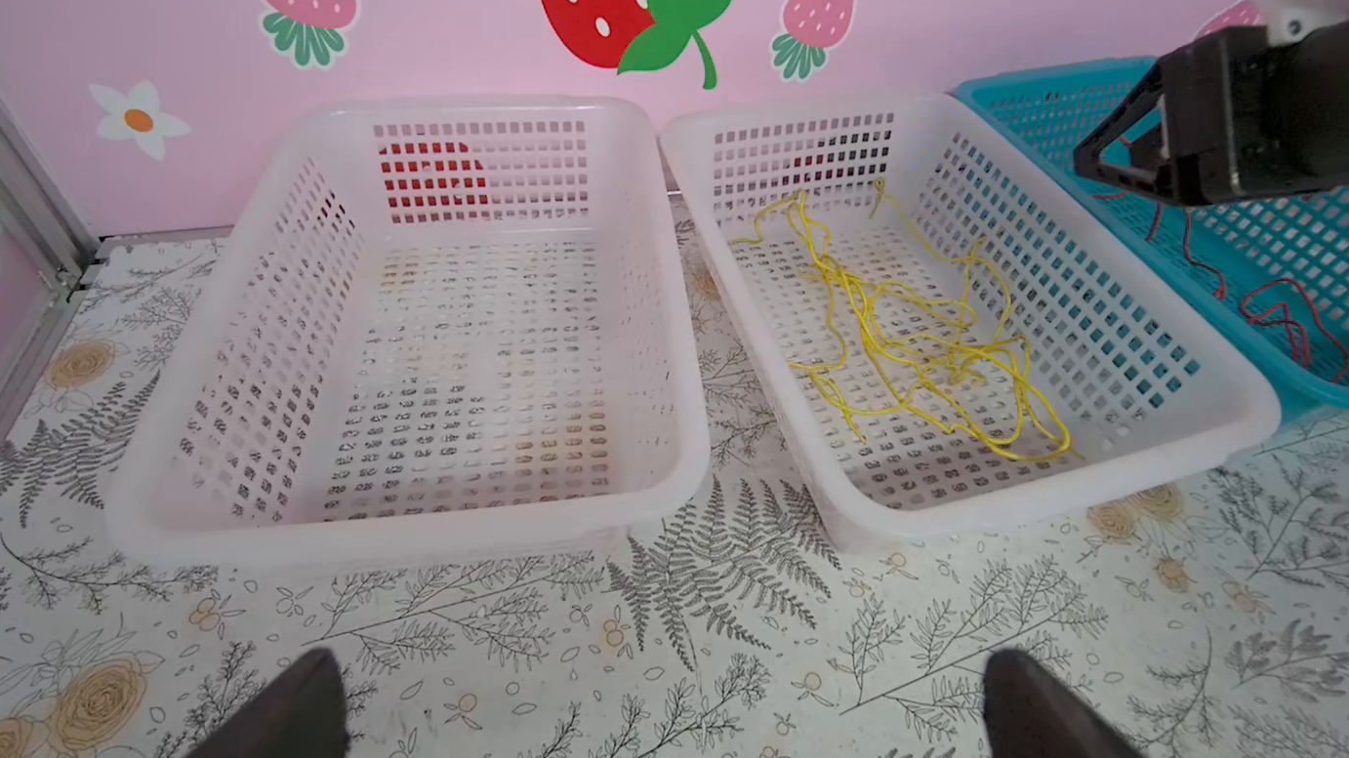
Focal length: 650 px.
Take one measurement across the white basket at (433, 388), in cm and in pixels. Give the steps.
Real size ≈ 26.5 cm
Opposite edges: (179, 341), (689, 321)
Size in the image = √((689 - 179)² + (341 - 321)²) = 510 px
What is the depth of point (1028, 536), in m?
0.404
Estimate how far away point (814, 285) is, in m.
0.538
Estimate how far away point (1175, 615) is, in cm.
37.5
